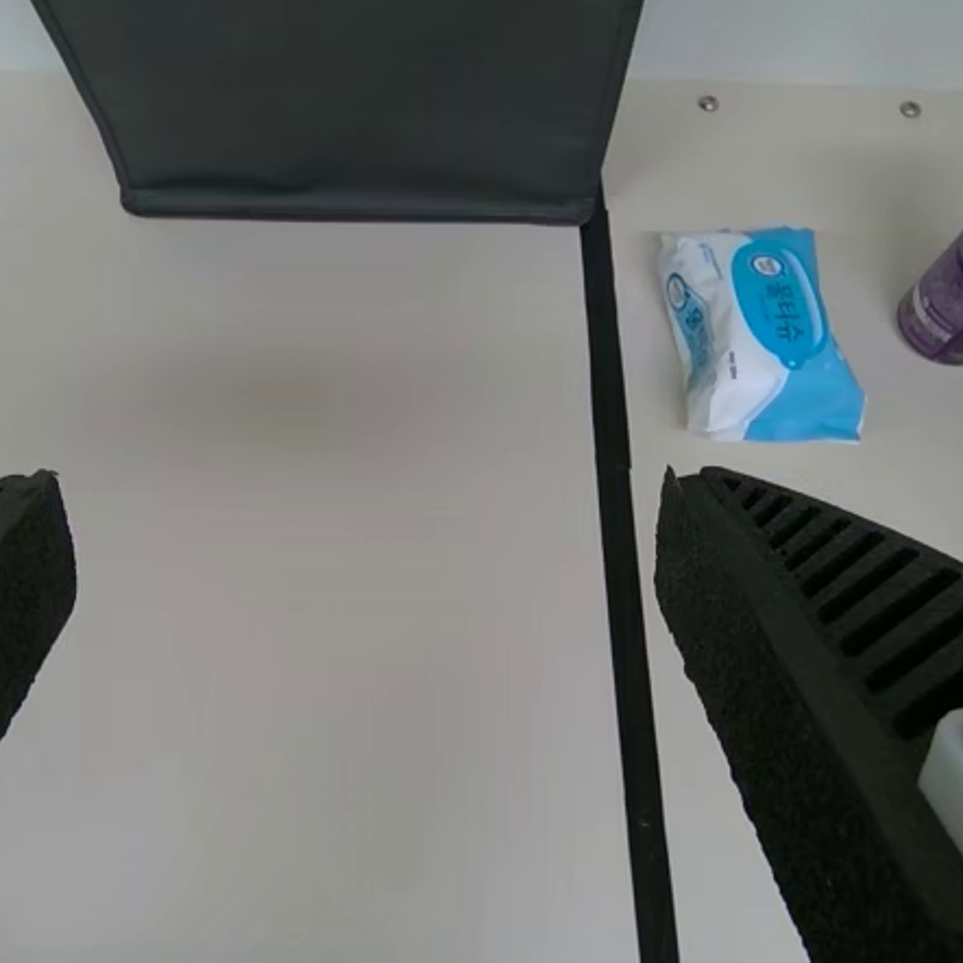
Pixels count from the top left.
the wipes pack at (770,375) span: 118 mm.
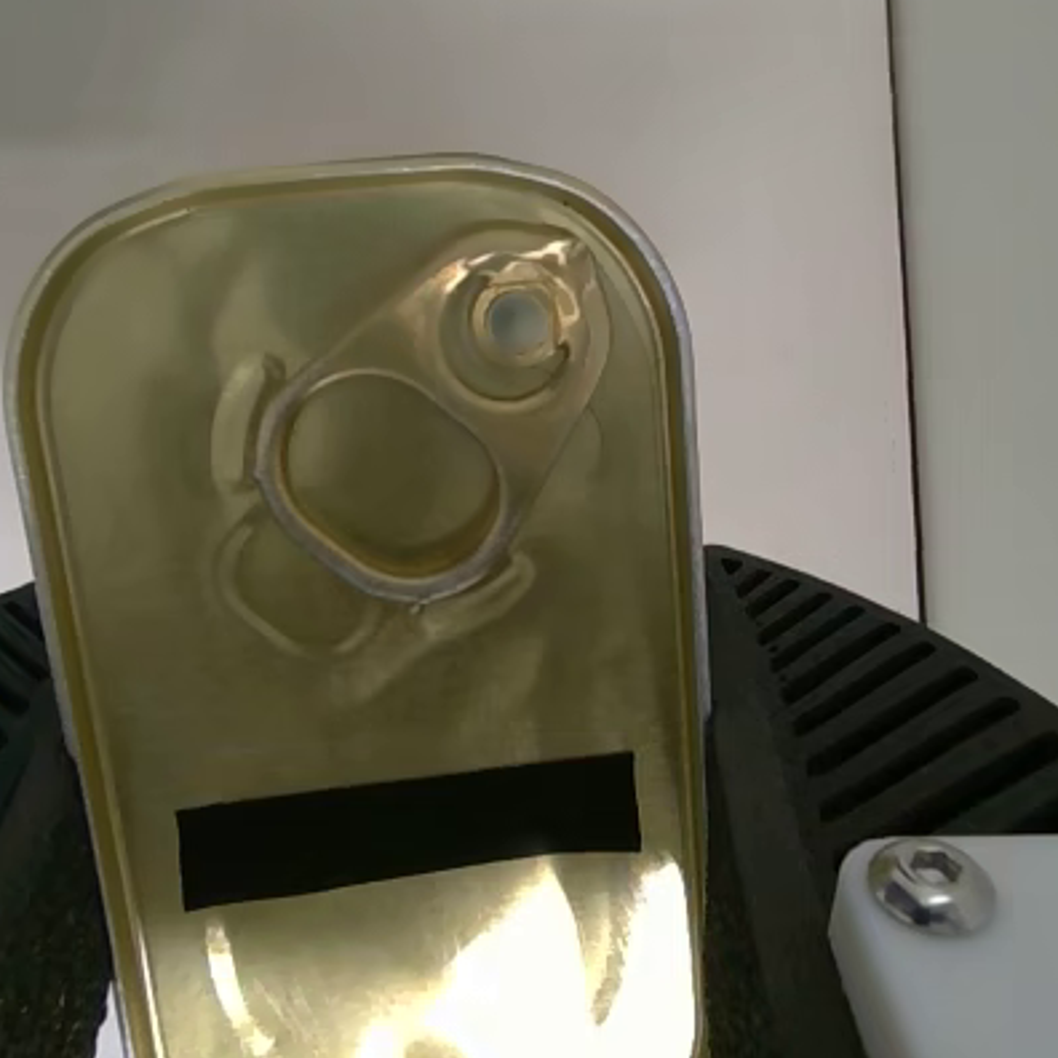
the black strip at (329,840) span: 38 mm.
